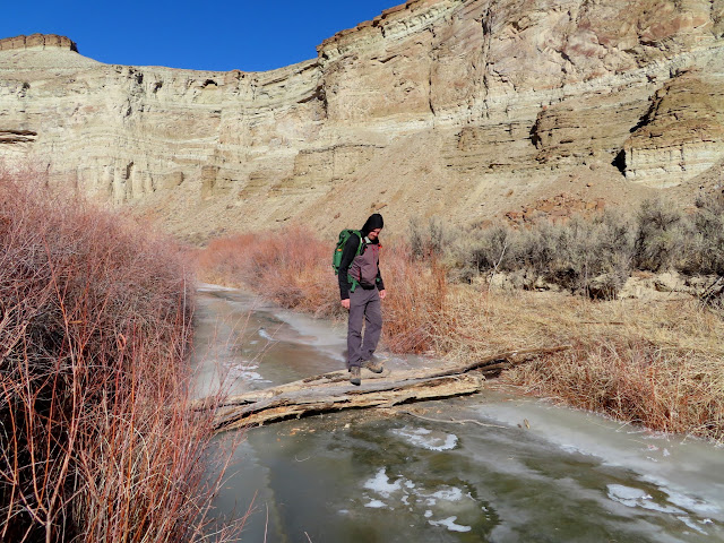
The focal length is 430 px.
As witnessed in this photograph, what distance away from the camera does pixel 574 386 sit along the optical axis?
3.91 metres

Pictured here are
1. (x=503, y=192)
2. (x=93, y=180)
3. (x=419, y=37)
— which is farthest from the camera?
(x=93, y=180)

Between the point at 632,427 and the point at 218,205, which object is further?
the point at 218,205

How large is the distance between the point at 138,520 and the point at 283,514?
1.12 m

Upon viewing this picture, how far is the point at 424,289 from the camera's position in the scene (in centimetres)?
609

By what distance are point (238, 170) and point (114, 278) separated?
1514 inches

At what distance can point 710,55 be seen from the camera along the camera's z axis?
19.2 metres

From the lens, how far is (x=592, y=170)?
1977cm

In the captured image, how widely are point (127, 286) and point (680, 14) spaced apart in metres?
26.6

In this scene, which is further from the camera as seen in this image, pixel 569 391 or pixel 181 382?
pixel 569 391

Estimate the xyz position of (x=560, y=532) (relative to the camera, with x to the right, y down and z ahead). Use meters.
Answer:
(0.99, 1.31, 2.14)

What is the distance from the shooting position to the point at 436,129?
29.5m

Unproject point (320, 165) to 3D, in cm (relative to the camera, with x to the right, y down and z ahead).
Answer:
(-312, -799, 3225)

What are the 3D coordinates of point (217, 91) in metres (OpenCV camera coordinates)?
(-15.14, -18.94, 44.84)

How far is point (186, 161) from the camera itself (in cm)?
4288

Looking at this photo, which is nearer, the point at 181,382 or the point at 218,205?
the point at 181,382

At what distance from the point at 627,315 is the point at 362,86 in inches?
1287

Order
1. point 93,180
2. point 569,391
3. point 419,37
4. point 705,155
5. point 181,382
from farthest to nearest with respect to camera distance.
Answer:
point 93,180 → point 419,37 → point 705,155 → point 569,391 → point 181,382

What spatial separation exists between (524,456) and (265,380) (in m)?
2.72

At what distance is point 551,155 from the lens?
21797 millimetres

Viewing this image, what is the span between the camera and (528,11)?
25156mm

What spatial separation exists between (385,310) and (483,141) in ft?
72.2

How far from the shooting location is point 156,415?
1.79 m
